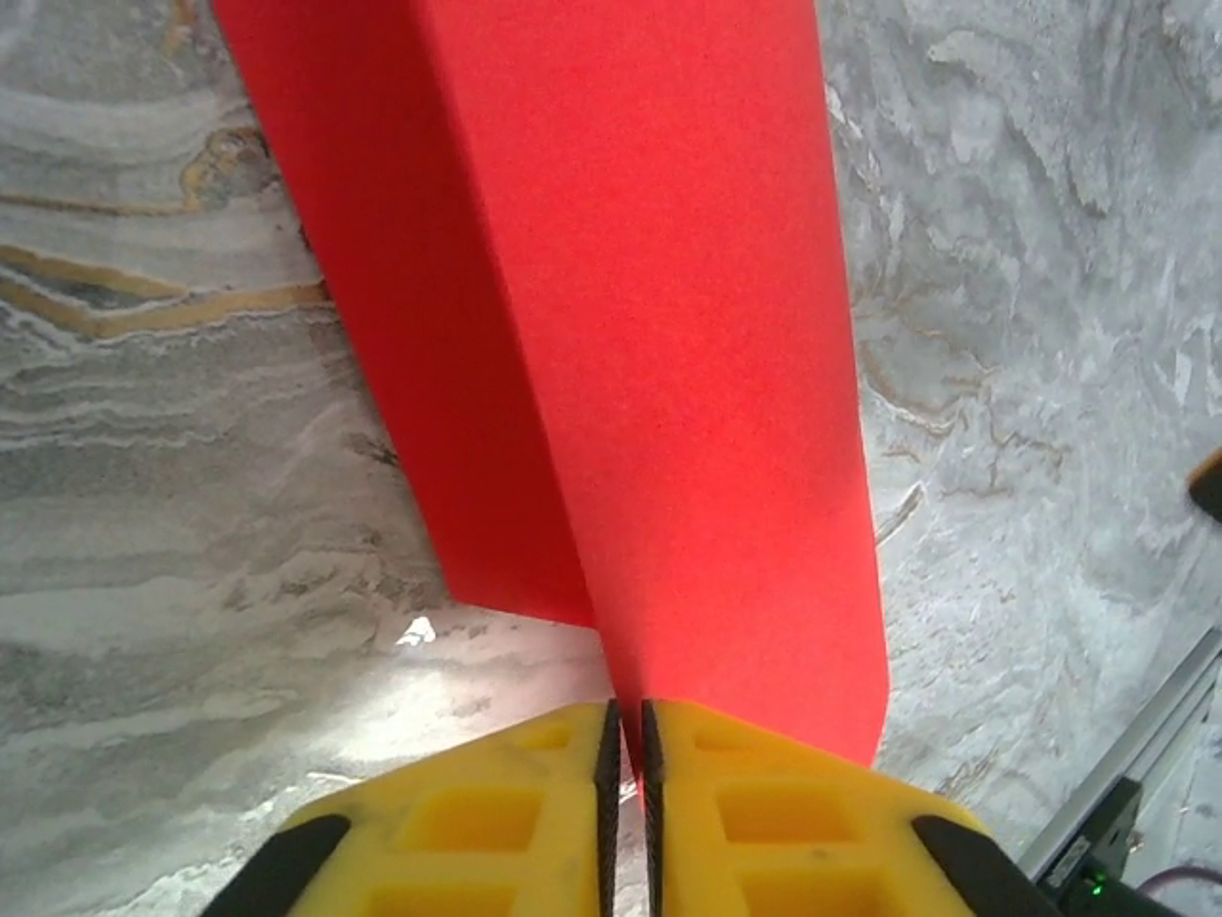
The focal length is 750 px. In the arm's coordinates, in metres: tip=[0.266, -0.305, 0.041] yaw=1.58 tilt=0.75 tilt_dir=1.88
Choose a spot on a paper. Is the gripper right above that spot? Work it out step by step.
Paper: pixel (671, 344)
Spot straight below the gripper: (504, 657)
Offset right in the picture ≈ 0.013 m
Offset up in the picture ≈ 0.048 m
Picture right, in the arm's axes = (cos(yaw), sin(yaw)) = (cos(1.58), sin(1.58)) = (-0.009, 1.000)
Picture up, in the arm's axes = (-sin(yaw), cos(yaw)) = (-1.000, -0.009)
Move = offset right × picture right + offset up × picture up = 0.013 × (-0.009, 1.000) + 0.048 × (-1.000, -0.009) = (-0.048, 0.013) m
Target = tip + move = (0.266, -0.305) + (-0.048, 0.013) = (0.218, -0.292) m
Length of the move = √((-0.048)² + 0.013²) = 0.050 m
Lined up (within 0.02 m)? 0.050 ≥ 0.02, so no
